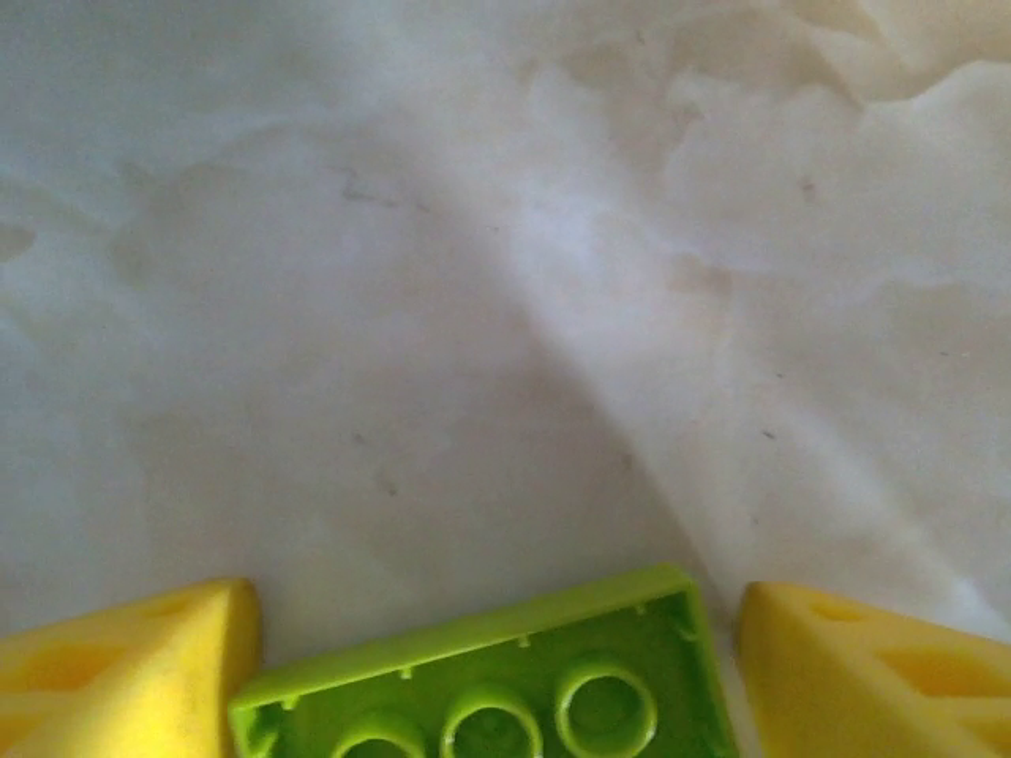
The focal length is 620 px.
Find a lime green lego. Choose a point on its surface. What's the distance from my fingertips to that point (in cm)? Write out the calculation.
Where the fingertips would meet: pixel (500, 611), depth ≈ 9.4 cm
Lime green lego: pixel (597, 670), depth ≈ 8.9 cm
Forward = object depth − fingertip depth = 8.9 − 9.4 = -0.5 cm
Right of the fingertips ≈ 1.4 cm
Down from the fingertips ≈ 0.7 cm
Total distance = √(forward² + right² + down²) = √((-0.5)² + 1.4² + 0.7²) = 1.6 cm
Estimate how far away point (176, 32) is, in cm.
9.4
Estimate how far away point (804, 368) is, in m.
0.10
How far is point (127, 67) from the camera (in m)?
0.09
